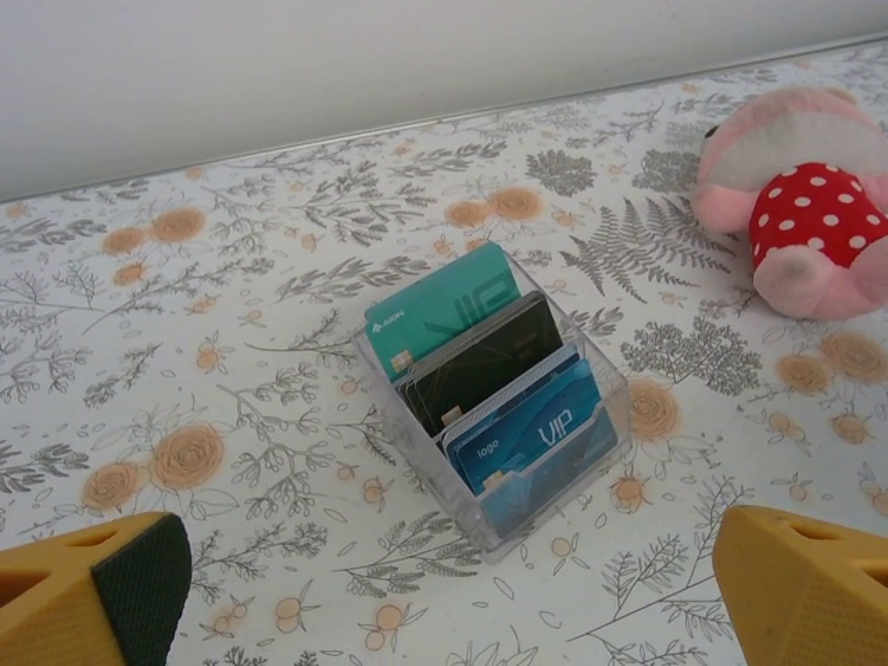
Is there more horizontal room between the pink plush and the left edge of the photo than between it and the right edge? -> yes
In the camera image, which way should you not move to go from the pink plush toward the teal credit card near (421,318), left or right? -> right
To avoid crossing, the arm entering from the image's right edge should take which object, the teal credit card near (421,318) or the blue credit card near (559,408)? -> the blue credit card
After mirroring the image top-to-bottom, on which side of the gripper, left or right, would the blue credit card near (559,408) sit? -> right
